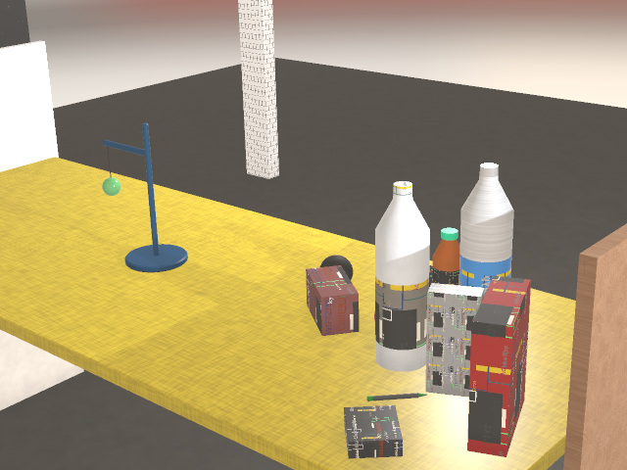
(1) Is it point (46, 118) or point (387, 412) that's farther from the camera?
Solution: point (46, 118)
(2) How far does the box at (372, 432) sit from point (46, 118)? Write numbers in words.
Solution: one hundred seventy-six centimetres
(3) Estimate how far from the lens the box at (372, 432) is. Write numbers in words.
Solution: one hundred forty-five centimetres
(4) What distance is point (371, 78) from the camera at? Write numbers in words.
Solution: seven hundred ten centimetres
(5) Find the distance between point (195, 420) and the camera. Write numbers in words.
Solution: one hundred fifty-nine centimetres
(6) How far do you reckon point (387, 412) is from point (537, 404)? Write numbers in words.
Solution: twenty-four centimetres
